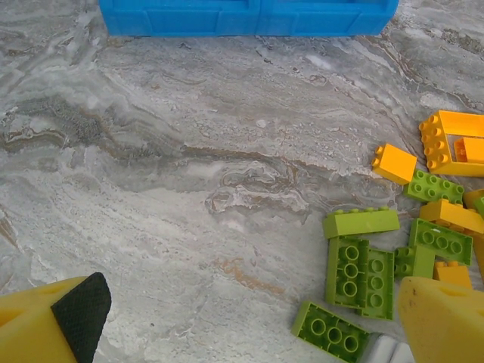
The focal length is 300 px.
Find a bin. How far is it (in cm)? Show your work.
Position in the image: (250, 18)
Edges: (103, 18), (391, 18)
Size in pixels = 391 - 103 = 288 px
Physical size ≈ 30.4 cm
Distance = focal length * physical size / size in pixels = 300 * 30.4 / 288 = 31.7 cm
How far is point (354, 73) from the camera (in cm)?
36.2
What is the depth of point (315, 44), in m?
0.37
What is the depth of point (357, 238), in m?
0.28
